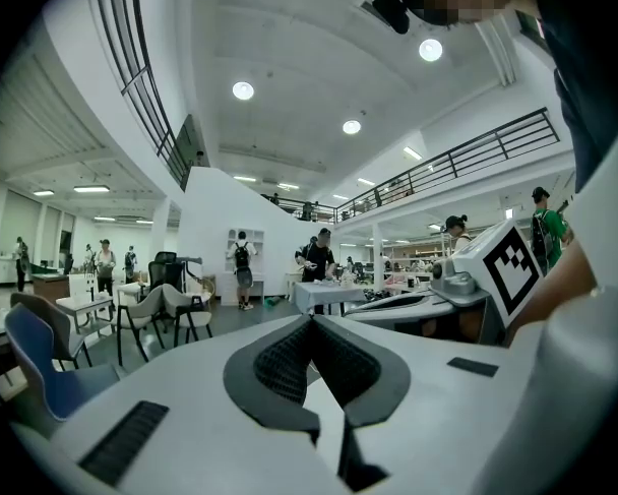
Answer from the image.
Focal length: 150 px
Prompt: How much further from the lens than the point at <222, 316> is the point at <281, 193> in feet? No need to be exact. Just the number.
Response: 24

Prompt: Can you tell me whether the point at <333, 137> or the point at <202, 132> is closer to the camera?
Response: point at <202, 132>

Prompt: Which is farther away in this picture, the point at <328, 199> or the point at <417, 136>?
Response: point at <328, 199>

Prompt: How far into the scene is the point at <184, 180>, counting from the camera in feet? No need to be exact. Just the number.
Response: 12

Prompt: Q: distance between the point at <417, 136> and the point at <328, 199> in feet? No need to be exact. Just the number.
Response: 22

